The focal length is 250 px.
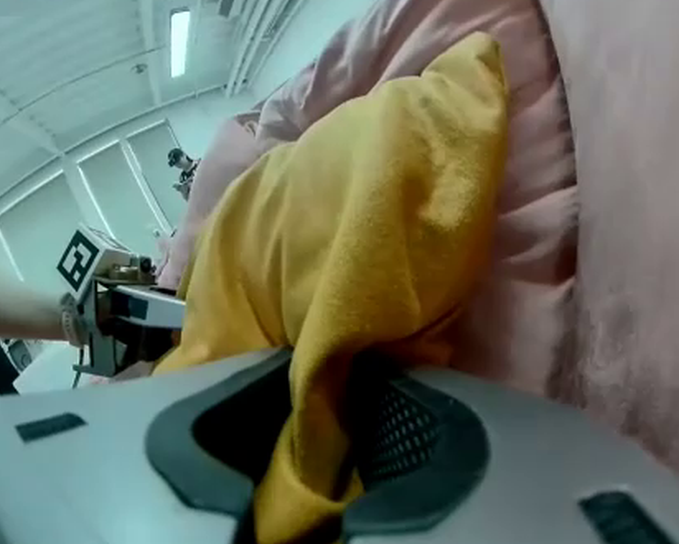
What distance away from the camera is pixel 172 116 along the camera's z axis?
3.037m

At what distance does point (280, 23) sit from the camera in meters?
2.020

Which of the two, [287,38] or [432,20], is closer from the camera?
[432,20]

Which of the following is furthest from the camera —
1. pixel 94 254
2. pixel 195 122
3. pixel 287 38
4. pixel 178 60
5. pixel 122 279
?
pixel 195 122

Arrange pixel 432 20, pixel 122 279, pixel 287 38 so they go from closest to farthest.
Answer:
pixel 432 20 → pixel 122 279 → pixel 287 38

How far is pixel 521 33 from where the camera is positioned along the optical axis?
0.275ft

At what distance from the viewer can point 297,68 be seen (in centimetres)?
243.2

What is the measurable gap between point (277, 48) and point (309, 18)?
2.609 feet

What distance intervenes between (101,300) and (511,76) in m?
0.360

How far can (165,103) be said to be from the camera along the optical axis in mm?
2755

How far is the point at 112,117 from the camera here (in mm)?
2369

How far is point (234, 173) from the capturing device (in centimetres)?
34.1

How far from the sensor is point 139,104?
253.2 centimetres

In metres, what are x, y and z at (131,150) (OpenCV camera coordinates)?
(-3.303, -1.796, 2.865)

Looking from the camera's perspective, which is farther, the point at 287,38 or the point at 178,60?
the point at 287,38

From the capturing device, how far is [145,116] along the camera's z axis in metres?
2.824

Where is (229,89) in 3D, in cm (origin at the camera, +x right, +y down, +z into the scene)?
(-177.0, -289.0, 311.3)

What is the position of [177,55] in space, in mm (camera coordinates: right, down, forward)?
(-1790, -2314, 1761)

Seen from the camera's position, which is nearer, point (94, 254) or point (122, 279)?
point (94, 254)

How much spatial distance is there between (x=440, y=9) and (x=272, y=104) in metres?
0.227

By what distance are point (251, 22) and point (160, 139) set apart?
2410mm

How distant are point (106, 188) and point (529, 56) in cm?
476.8

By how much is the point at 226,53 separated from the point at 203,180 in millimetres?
3971
